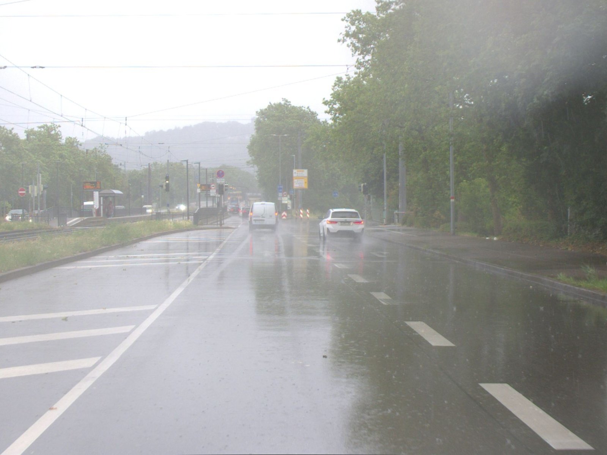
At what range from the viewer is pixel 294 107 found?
18.6 meters

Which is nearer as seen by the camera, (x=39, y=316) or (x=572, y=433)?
(x=572, y=433)

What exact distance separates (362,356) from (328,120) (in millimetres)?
3395

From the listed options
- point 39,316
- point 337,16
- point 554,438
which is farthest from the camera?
point 337,16

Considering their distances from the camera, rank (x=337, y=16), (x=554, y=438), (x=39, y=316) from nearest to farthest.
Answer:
1. (x=554, y=438)
2. (x=39, y=316)
3. (x=337, y=16)

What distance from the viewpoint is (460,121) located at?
18.7m

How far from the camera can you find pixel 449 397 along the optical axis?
1860 centimetres

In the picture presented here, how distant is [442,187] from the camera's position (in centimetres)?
1868

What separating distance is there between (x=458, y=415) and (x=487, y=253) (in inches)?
91.9

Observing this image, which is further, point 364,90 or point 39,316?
point 364,90

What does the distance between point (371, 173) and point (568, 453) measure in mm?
10529

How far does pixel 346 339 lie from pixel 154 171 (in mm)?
3663

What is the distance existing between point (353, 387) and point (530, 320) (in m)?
2.70

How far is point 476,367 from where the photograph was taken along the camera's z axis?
60.5 feet

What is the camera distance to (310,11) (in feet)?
60.8

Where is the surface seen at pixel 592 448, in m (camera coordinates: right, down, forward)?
(1.90, 1.44, 8.56)

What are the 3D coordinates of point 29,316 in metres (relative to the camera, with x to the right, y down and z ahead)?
(-3.99, 1.28, 18.90)

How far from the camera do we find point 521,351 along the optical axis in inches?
727

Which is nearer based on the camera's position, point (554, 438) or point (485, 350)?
point (554, 438)

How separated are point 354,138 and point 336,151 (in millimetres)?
324

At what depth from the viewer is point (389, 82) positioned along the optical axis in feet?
61.1

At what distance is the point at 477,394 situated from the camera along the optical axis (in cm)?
1853

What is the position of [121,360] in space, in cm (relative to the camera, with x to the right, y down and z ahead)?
(-181, 131, 1289)
